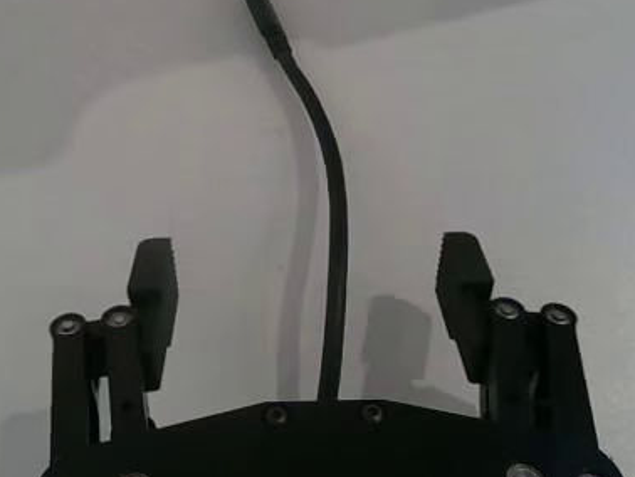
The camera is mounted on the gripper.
Q: What distance is pixel (x=587, y=49) from the camera at, in centimeters?
A: 28.4 cm
Q: Which of pixel (x=627, y=12) and pixel (x=634, y=439) is at the greater distance from the camera?
A: pixel (x=627, y=12)
Q: what's the real distance pixel (x=634, y=439) to pixel (x=9, y=272)
Use centimeters.
A: 22.3 cm
Q: Work out how far pixel (x=587, y=49) is from pixel (x=519, y=59). Use centimeters.
A: 3.0 cm
Q: Pixel (x=9, y=272) — depth, in centimeters?
A: 24.0 cm
Q: Going by depth from the camera, is pixel (x=237, y=361) the nearer one relative to pixel (x=519, y=59)?
A: yes
Q: Say the depth of pixel (x=503, y=31). Use centimeters.
A: 28.7 cm
